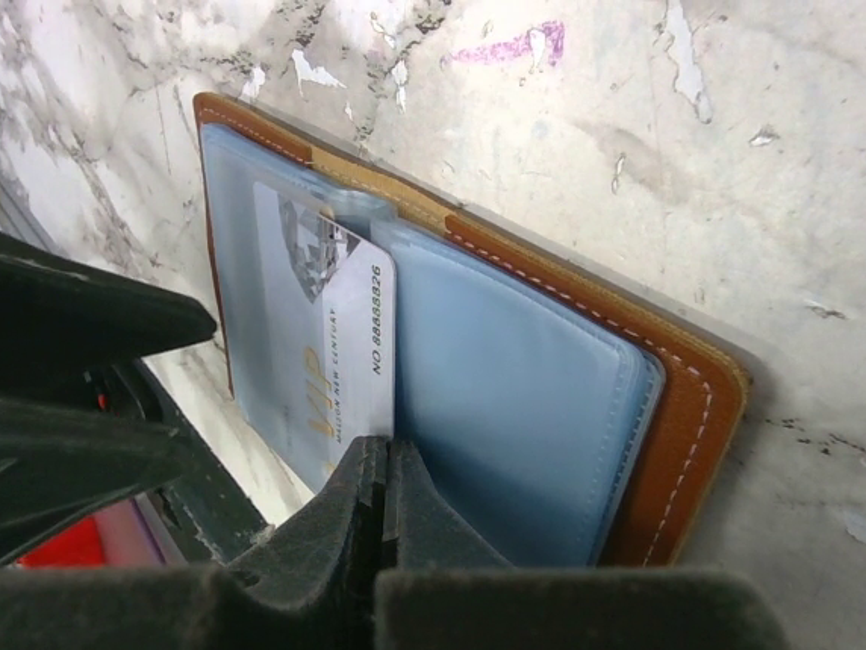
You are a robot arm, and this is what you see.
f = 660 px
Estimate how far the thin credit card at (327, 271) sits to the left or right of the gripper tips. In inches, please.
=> 0.5 in to the left
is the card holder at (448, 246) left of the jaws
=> no
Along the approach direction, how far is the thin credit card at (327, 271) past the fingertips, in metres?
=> 0.025 m
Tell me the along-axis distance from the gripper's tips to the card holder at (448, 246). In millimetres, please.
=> 8 mm
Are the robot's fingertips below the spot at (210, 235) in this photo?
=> yes
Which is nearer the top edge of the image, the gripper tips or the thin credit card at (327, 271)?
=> the thin credit card at (327, 271)
